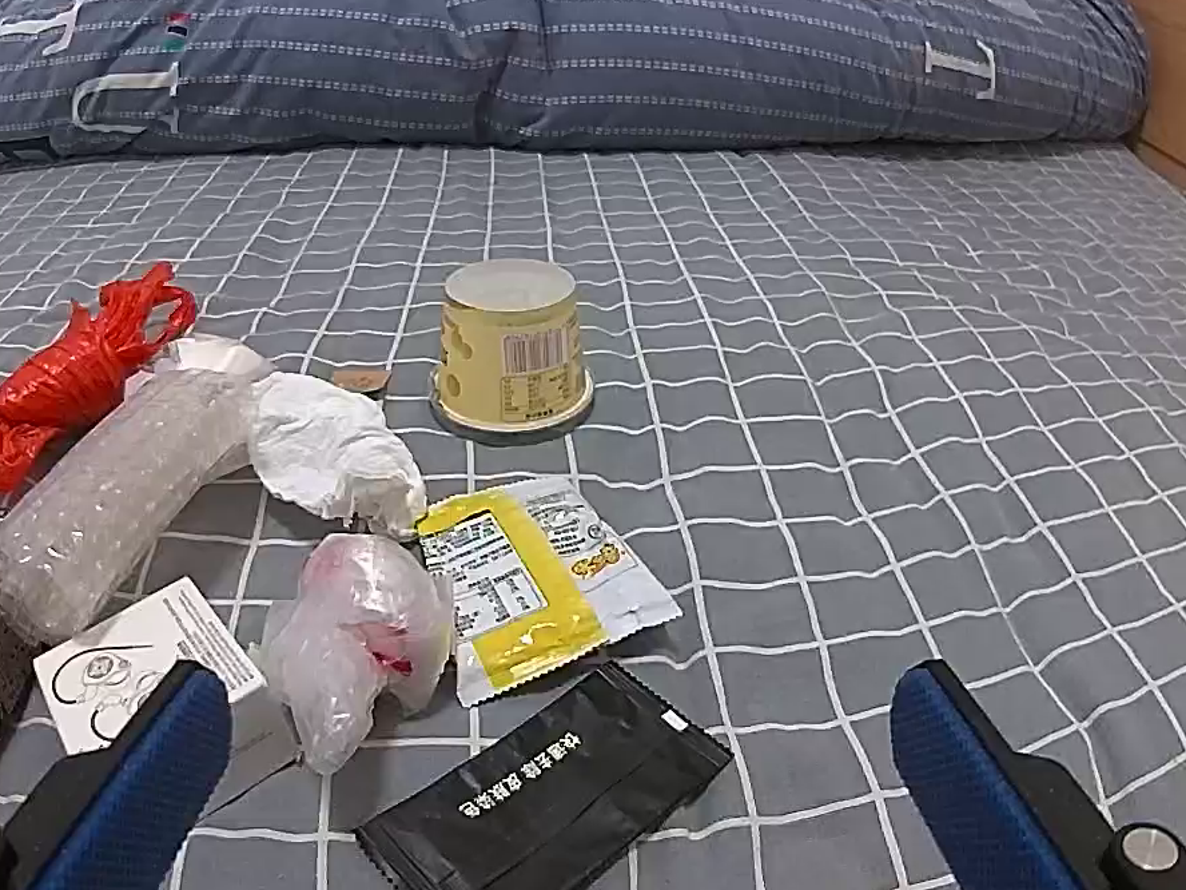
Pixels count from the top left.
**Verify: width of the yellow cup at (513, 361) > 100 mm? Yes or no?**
No.

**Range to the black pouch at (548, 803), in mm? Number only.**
251

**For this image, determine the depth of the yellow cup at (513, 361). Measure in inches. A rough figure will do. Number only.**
16

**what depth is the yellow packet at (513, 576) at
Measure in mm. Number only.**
323

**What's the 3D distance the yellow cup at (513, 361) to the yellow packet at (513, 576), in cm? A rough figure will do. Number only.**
12

